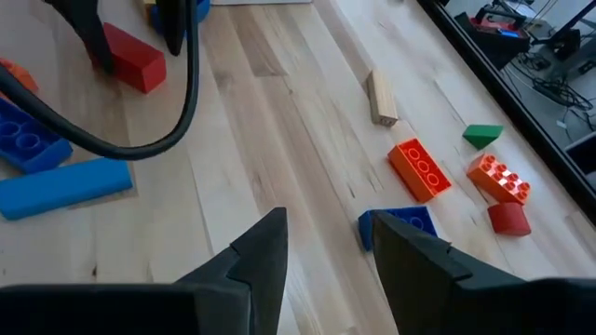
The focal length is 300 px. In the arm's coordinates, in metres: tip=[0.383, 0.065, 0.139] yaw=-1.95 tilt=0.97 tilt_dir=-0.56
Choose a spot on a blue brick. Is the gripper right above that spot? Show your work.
Blue brick: pixel (33, 149)
Where the gripper would land: (268, 296)
Error right in the image ≈ -0.175 m
Error up in the image ≈ 0.080 m
Image right, in the arm's axes = (cos(yaw), sin(yaw)) = (cos(-1.95), sin(-1.95)) = (-0.370, -0.929)
Image up, in the arm's axes = (-sin(yaw), cos(yaw)) = (0.929, -0.370)
Move = error right · image right + error up · image up = -0.175 · (-0.370, -0.929) + 0.080 · (0.929, -0.370) = (0.139, 0.133) m
Target = tip + move = (0.383, 0.065) + (0.139, 0.133) = (0.522, 0.198) m
Length of the move = √(0.139² + 0.133²) = 0.192 m
Lined up (within 0.02 m)? 0.192 ≥ 0.02, so no
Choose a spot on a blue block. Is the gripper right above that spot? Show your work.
Blue block: pixel (44, 191)
Where the gripper would land: (268, 296)
Error right in the image ≈ -0.161 m
Error up in the image ≈ 0.054 m
Image right, in the arm's axes = (cos(yaw), sin(yaw)) = (cos(-1.95), sin(-1.95)) = (-0.370, -0.929)
Image up, in the arm's axes = (-sin(yaw), cos(yaw)) = (0.929, -0.370)
Move = error right · image right + error up · image up = -0.161 · (-0.370, -0.929) + 0.054 · (0.929, -0.370) = (0.110, 0.130) m
Target = tip + move = (0.383, 0.065) + (0.110, 0.130) = (0.493, 0.195) m
Length of the move = √(0.110² + 0.130²) = 0.170 m
Lined up (within 0.02 m)? 0.170 ≥ 0.02, so no
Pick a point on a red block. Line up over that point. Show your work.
Red block: pixel (506, 213)
Where the gripper would land: (268, 296)
Error right in the image ≈ 0.246 m
Error up in the image ≈ 0.093 m
Image right, in the arm's axes = (cos(yaw), sin(yaw)) = (cos(-1.95), sin(-1.95)) = (-0.370, -0.929)
Image up, in the arm's axes = (-sin(yaw), cos(yaw)) = (0.929, -0.370)
Move = error right · image right + error up · image up = 0.246 · (-0.370, -0.929) + 0.093 · (0.929, -0.370) = (-0.005, -0.263) m
Target = tip + move = (0.383, 0.065) + (-0.005, -0.263) = (0.378, -0.198) m
Length of the move = √((-0.005)² + (-0.263)²) = 0.263 m
Lined up before moving (within 0.02 m)? 0.263 ≥ 0.02, so no
